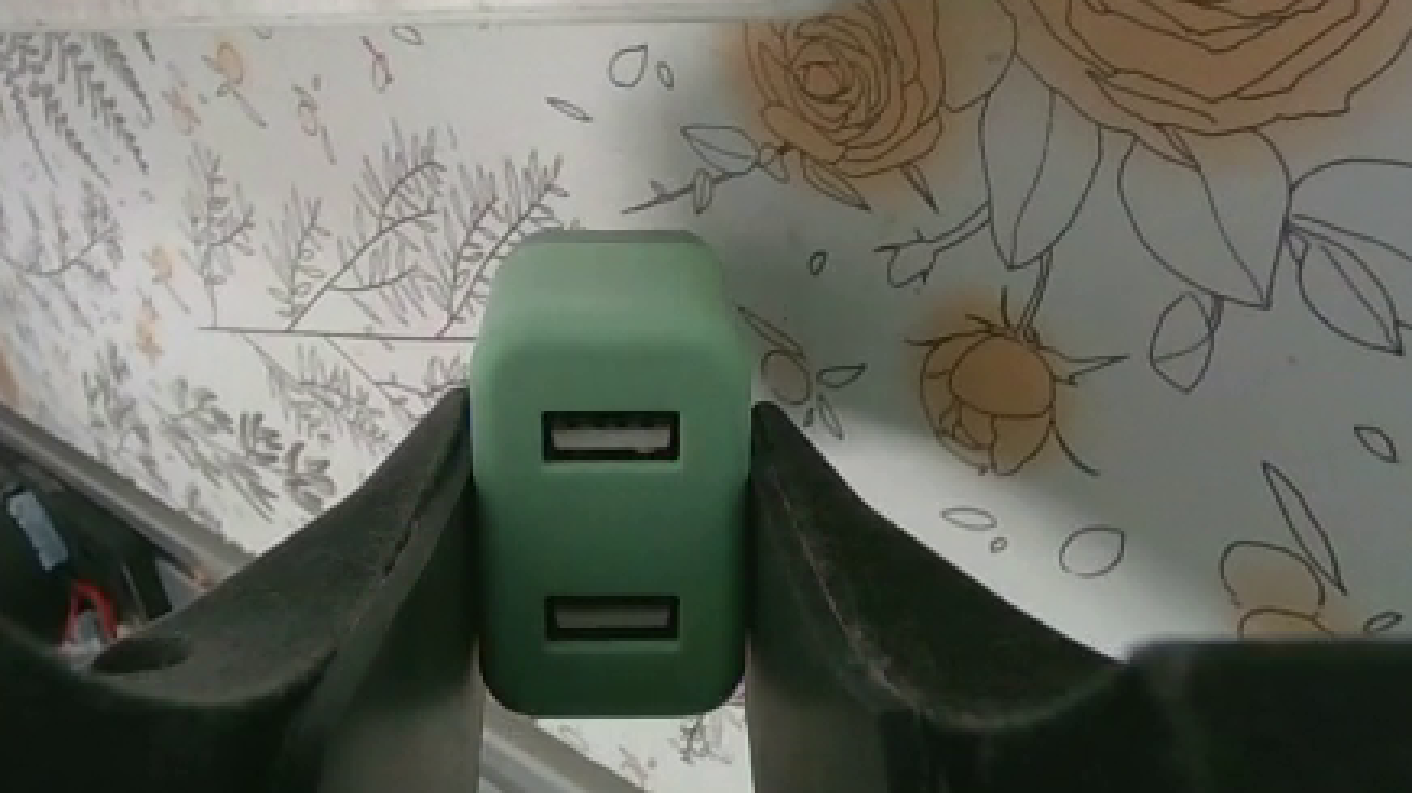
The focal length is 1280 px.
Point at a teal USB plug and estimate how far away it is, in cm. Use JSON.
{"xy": [610, 367], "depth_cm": 11.7}
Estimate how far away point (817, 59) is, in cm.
13.8
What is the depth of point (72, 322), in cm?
39.6
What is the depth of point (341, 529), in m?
0.101
